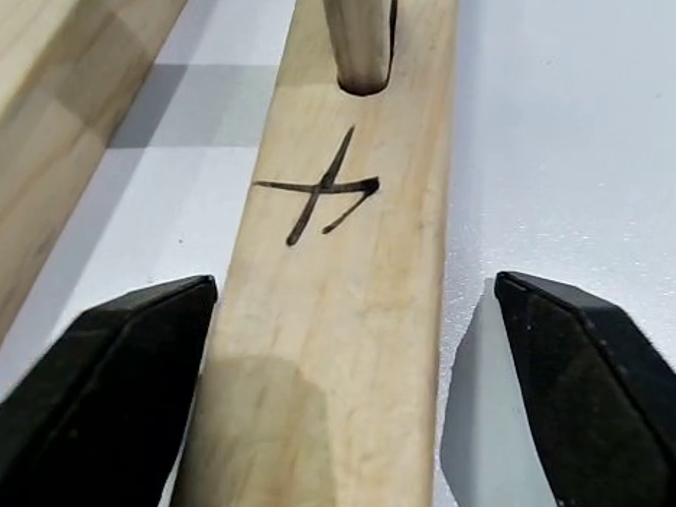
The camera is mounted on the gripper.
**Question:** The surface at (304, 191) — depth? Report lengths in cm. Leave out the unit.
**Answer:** 8.6

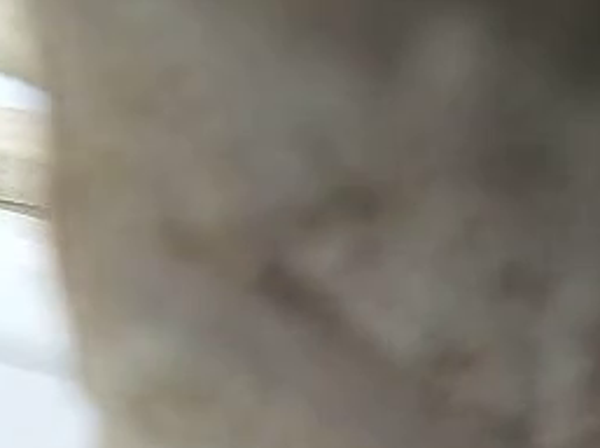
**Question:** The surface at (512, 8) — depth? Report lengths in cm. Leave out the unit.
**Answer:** 4.2

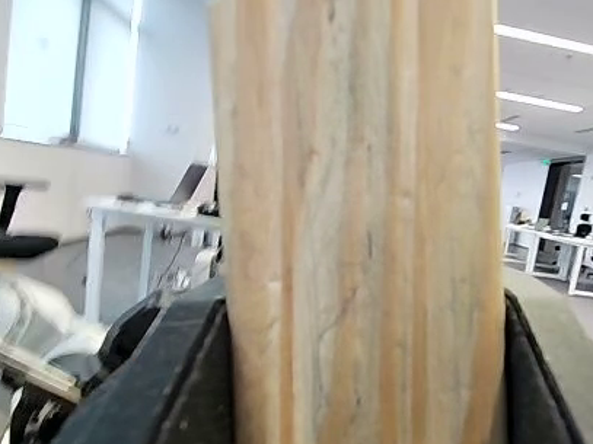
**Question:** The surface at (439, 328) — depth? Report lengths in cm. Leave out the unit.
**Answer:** 6.5

